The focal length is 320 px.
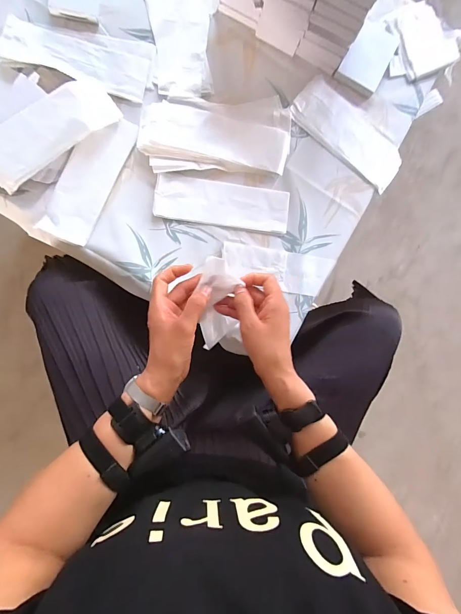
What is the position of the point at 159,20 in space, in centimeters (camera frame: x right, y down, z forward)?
(-13.6, -55.4, 62.0)

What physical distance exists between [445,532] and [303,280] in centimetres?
125.0

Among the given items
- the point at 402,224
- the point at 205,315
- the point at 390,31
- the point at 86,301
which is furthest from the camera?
the point at 402,224

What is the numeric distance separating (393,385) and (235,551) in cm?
113.1

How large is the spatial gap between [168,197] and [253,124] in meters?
0.220

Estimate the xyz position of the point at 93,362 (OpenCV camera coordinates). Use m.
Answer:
(-0.232, 0.095, 0.544)

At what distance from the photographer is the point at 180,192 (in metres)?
0.615

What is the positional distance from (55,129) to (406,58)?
2.342ft

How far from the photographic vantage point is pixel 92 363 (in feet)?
1.776

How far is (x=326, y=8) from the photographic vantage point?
54.2 centimetres

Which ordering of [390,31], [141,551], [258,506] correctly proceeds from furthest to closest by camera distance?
[390,31] > [258,506] > [141,551]

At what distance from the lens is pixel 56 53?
23.29 inches

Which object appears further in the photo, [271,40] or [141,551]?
[271,40]

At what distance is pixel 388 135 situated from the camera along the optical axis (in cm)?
67.0

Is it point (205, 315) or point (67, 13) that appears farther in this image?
point (67, 13)

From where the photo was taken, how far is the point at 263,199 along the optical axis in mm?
637

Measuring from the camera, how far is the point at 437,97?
123.3 centimetres

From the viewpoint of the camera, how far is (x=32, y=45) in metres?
0.584

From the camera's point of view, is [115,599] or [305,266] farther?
[305,266]

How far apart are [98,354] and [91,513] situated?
0.879ft

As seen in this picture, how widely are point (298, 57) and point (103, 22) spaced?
15.10 inches

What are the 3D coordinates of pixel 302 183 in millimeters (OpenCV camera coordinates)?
(145, -249, 645)

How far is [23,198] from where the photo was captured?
0.582 meters
